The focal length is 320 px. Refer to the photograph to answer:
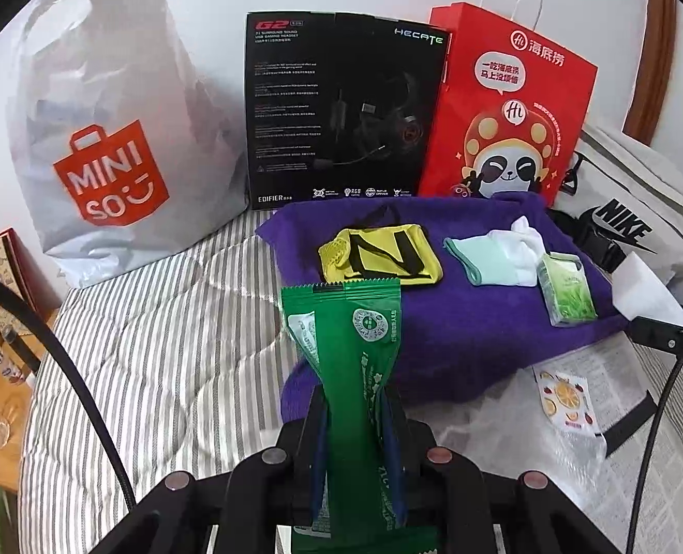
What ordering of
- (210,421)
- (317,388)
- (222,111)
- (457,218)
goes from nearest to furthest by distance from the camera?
(317,388) < (210,421) < (222,111) < (457,218)

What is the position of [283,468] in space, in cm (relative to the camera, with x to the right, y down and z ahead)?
(-1.5, 4.8, 6.9)

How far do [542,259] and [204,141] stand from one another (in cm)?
34.8

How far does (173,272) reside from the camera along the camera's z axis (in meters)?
0.285

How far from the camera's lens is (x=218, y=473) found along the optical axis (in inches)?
6.10

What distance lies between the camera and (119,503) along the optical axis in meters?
0.125

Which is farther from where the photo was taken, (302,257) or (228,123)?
(228,123)

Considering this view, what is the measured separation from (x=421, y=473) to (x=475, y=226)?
1.106 ft

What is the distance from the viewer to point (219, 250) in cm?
31.2

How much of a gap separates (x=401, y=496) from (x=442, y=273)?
0.756 ft

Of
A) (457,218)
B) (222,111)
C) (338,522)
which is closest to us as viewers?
(338,522)

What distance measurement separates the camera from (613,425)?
6.89 inches

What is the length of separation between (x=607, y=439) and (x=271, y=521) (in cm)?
27.1

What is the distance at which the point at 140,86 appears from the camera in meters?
0.165

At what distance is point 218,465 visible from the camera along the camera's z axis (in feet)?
0.520

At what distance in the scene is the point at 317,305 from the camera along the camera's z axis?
0.126 meters

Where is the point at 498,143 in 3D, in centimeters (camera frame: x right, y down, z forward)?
(19.1, -17.3, 33.8)

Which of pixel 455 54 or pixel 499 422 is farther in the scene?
pixel 455 54

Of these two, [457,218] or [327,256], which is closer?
[327,256]

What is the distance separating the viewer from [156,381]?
198mm

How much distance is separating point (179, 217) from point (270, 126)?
0.130 m

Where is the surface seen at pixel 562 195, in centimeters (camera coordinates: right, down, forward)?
(33.8, -13.8, 39.6)

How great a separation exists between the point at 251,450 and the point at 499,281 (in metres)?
0.262
